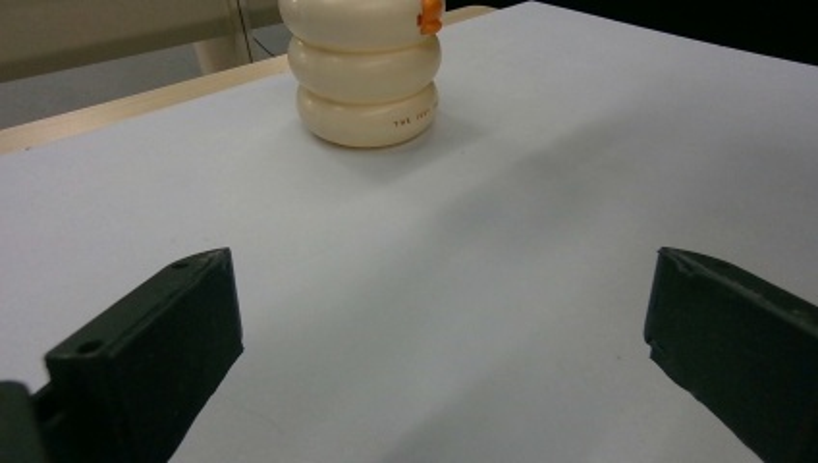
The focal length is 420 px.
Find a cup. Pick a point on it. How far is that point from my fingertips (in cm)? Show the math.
Where the fingertips would meet: pixel (446, 255), depth ≈ 11.2 cm
Cup: pixel (367, 87), depth ≈ 25.5 cm
Ahead = object depth - fingertip depth = 25.5 - 11.2 = 14.3 cm
Right of the fingertips ≈ -3.5 cm
Down from the fingertips ≈ -9.4 cm
Straight-line distance = √(ahead² + right² + down²) = √(14.3² + (-3.5)² + (-9.4)²) = 17.5 cm
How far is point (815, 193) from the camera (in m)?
0.265
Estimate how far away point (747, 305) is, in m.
0.072
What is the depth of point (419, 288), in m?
0.203
